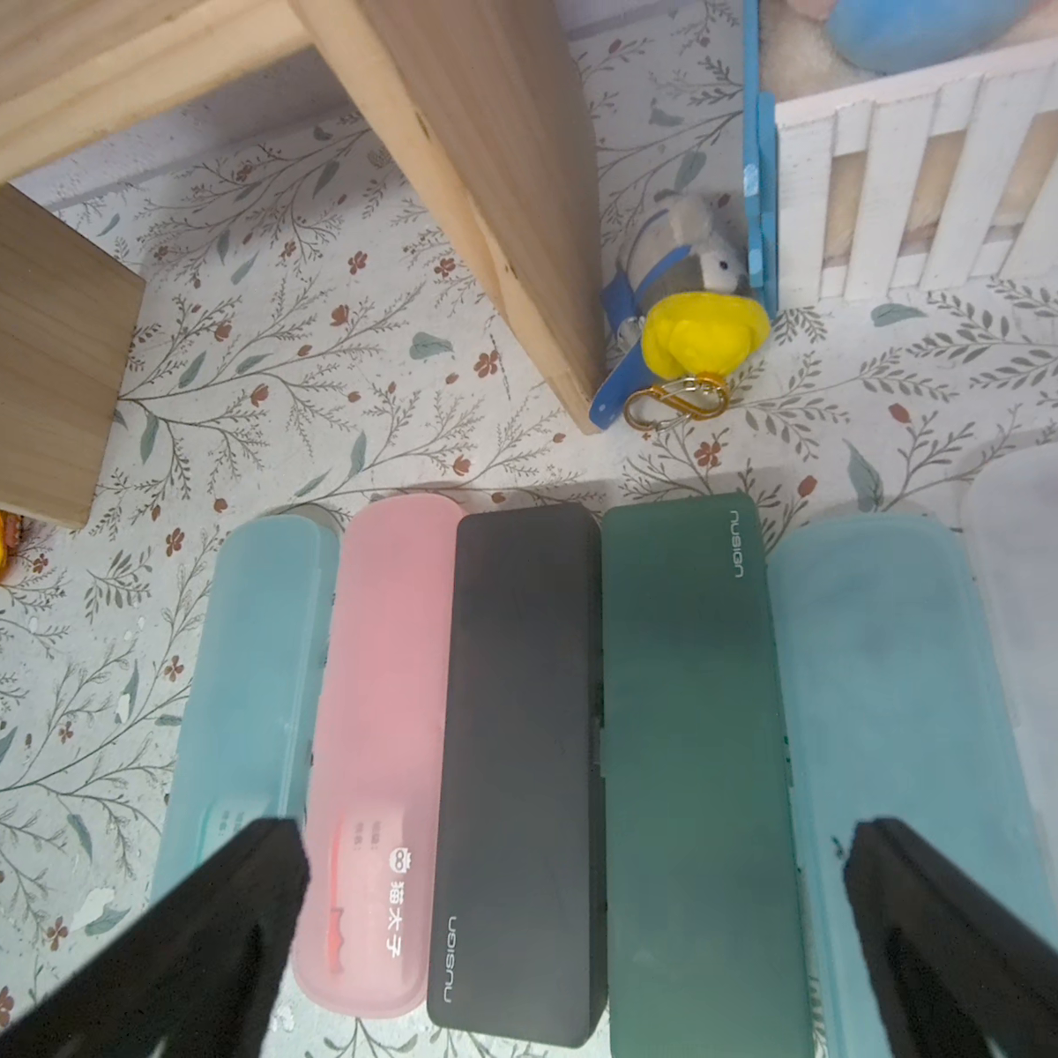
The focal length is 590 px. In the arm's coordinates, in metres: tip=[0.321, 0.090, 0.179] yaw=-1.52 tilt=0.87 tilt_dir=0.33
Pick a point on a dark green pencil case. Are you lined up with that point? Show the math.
Dark green pencil case: at (695, 759)
Going straight down, the gripper lands at: (699, 801)
Error right in the image ≈ -0.001 m
Error up in the image ≈ 0.014 m
Image right, in the arm's axes = (cos(yaw), sin(yaw)) = (cos(-1.52), sin(-1.52)) = (0.051, -0.999)
Image up, in the arm's axes = (-sin(yaw), cos(yaw)) = (0.999, 0.051)
Move = error right * image right + error up * image up = -0.001 * (0.051, -0.999) + 0.014 * (0.999, 0.051) = (0.014, 0.002) m
Target = tip + move = (0.321, 0.090) + (0.014, 0.002) = (0.335, 0.092) m
Distance to move = sqrt(0.014^2 + 0.002^2) = 0.014 m
Lined up (within 0.02 m)? 0.014 < 0.02, so yes
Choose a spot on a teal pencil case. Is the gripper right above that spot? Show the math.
Teal pencil case: at (250, 689)
Going straight down, the gripper lands at: (699, 801)
Error right in the image ≈ -0.238 m
Error up in the image ≈ 0.045 m
Image right, in the arm's axes = (cos(yaw), sin(yaw)) = (cos(-1.52), sin(-1.52)) = (0.051, -0.999)
Image up, in the arm's axes = (-sin(yaw), cos(yaw)) = (0.999, 0.051)
Move = error right * image right + error up * image up = -0.238 * (0.051, -0.999) + 0.045 * (0.999, 0.051) = (0.033, 0.240) m
Target = tip + move = (0.321, 0.090) + (0.033, 0.240) = (0.354, 0.330) m
Distance to move = sqrt(0.033^2 + 0.240^2) = 0.242 m
Lined up (within 0.02 m)? 0.242 >= 0.02, so no
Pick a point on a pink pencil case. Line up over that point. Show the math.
Pink pencil case: at (378, 733)
Going straight down, the gripper lands at: (699, 801)
Error right in the image ≈ -0.157 m
Error up in the image ≈ 0.024 m
Image right, in the arm's axes = (cos(yaw), sin(yaw)) = (cos(-1.52), sin(-1.52)) = (0.051, -0.999)
Image up, in the arm's axes = (-sin(yaw), cos(yaw)) = (0.999, 0.051)
Move = error right * image right + error up * image up = -0.157 * (0.051, -0.999) + 0.024 * (0.999, 0.051) = (0.016, 0.158) m
Target = tip + move = (0.321, 0.090) + (0.016, 0.158) = (0.337, 0.248) m
Distance to move = sqrt(0.016^2 + 0.158^2) = 0.159 m
Lined up before moving (within 0.02 m)? 0.159 >= 0.02, so no
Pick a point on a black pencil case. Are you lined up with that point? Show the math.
Black pencil case: at (516, 768)
Going straight down, the gripper lands at: (699, 801)
Error right in the image ≈ -0.076 m
Error up in the image ≈ 0.010 m
Image right, in the arm's axes = (cos(yaw), sin(yaw)) = (cos(-1.52), sin(-1.52)) = (0.051, -0.999)
Image up, in the arm's axes = (-sin(yaw), cos(yaw)) = (0.999, 0.051)
Move = error right * image right + error up * image up = -0.076 * (0.051, -0.999) + 0.010 * (0.999, 0.051) = (0.006, 0.076) m
Target = tip + move = (0.321, 0.090) + (0.006, 0.076) = (0.327, 0.166) m
Distance to move = sqrt(0.006^2 + 0.076^2) = 0.076 m
Lined up (within 0.02 m)? 0.076 >= 0.02, so no
